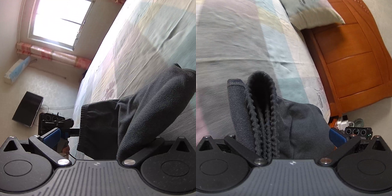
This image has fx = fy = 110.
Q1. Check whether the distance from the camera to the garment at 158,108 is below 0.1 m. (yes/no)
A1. Yes.

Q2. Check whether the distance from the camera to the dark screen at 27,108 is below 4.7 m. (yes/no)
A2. Yes.

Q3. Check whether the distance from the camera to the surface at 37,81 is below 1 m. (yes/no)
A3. No.

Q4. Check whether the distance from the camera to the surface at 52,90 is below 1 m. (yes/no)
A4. No.

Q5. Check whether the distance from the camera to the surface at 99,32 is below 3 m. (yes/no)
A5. Yes.

